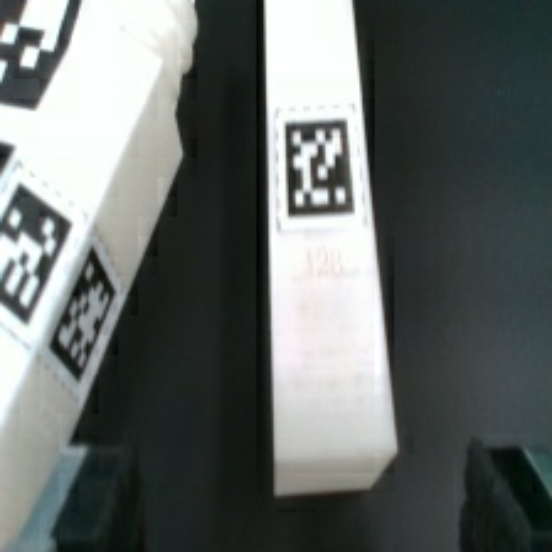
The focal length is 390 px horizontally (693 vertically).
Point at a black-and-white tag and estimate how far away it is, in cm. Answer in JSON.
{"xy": [319, 171], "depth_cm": 11.8}
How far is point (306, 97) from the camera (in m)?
0.125
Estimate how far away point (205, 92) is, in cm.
16.2
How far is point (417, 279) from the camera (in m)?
0.142
